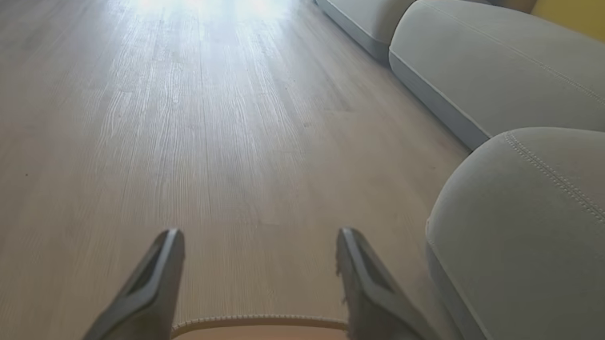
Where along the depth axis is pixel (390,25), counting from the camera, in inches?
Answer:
It's 68.4 in away.
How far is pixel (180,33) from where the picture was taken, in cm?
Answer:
It's 164.7 cm away.
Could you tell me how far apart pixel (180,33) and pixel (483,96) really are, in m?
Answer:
Best guess: 1.192 m.
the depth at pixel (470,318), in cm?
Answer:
60.5 cm or so.
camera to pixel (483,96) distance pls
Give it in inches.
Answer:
46.5 in or so.
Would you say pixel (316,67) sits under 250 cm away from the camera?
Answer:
Yep.
